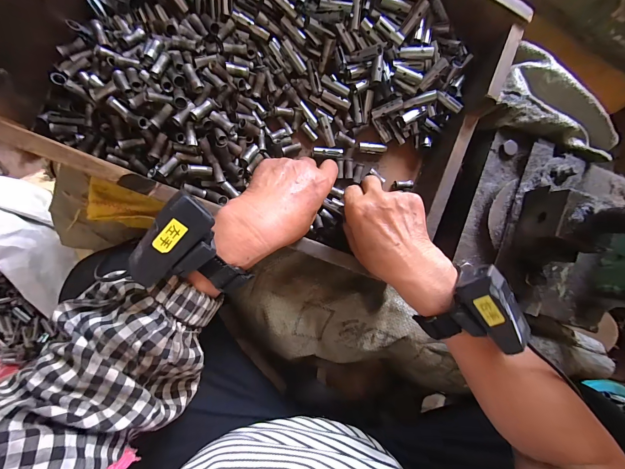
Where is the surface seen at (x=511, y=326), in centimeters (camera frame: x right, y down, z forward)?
(15.5, 7.2, 22.1)

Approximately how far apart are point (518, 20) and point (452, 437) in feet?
1.76

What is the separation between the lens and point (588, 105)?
353 mm

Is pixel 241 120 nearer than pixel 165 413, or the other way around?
pixel 165 413

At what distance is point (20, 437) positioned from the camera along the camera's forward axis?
17.5cm

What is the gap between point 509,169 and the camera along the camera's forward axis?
36.9cm

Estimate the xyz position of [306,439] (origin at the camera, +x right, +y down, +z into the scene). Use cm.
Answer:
(-0.7, 22.6, 31.1)

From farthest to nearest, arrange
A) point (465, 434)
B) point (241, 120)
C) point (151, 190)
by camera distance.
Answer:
point (465, 434) > point (241, 120) > point (151, 190)

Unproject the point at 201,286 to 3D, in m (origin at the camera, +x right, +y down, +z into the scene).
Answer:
(-0.092, 0.043, 0.236)

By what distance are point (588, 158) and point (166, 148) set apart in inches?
19.57

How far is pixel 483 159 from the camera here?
372mm

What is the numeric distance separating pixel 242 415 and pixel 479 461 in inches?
11.50

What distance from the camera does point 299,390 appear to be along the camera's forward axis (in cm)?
58.6

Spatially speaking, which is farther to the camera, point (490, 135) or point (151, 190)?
point (490, 135)

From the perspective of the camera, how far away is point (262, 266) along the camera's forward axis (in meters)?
0.36

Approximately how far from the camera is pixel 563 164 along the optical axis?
343 mm

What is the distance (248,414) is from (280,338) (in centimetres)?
9.8

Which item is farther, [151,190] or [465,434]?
[465,434]

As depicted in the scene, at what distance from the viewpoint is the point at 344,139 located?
0.35m

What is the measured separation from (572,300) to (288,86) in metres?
0.45

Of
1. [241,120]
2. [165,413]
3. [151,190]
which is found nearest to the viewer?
[165,413]

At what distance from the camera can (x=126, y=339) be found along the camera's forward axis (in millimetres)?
212

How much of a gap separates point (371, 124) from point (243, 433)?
1.265ft
